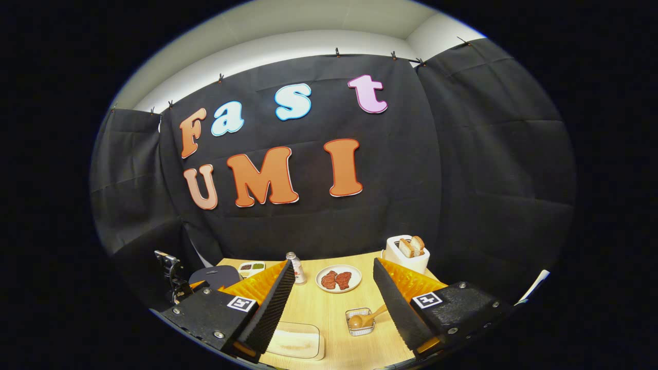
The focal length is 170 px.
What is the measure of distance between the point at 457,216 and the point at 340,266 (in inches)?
26.60

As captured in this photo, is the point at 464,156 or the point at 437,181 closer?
the point at 464,156

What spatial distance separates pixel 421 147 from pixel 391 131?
0.20m

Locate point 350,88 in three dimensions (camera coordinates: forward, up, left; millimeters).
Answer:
(720, 600, -107)

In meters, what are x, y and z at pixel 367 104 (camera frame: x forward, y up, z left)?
(0.740, 0.499, -0.193)

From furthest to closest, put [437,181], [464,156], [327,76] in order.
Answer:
[437,181]
[327,76]
[464,156]

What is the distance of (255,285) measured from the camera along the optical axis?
8.7 centimetres

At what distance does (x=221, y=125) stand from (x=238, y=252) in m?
0.88

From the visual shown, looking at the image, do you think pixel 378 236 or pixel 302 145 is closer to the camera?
pixel 302 145

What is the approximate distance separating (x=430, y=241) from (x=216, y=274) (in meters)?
1.14

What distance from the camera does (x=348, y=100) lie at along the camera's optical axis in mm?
731

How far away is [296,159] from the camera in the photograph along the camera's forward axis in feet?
2.51

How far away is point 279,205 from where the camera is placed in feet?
2.65

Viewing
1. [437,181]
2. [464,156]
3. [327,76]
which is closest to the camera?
[464,156]

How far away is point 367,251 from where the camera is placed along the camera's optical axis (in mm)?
876

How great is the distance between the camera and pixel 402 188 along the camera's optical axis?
81.5cm

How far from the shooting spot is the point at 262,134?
738 mm

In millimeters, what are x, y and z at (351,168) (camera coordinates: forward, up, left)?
(791, 111, -101)

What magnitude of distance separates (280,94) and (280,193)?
1.938 feet

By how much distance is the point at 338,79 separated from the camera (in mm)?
705

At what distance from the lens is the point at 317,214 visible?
0.82 m

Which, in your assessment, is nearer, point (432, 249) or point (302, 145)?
point (302, 145)

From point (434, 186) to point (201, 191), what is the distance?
54.53 inches
